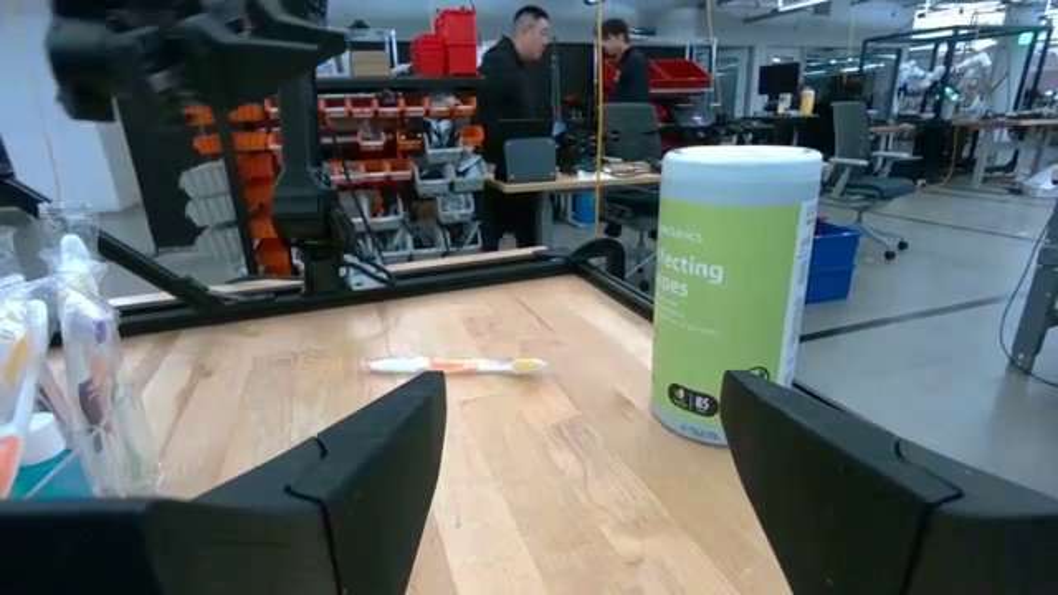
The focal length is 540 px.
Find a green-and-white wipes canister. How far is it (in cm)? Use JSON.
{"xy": [739, 190], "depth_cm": 33.6}
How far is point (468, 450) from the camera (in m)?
0.415
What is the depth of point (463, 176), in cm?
230.8
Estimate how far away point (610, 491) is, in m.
0.365
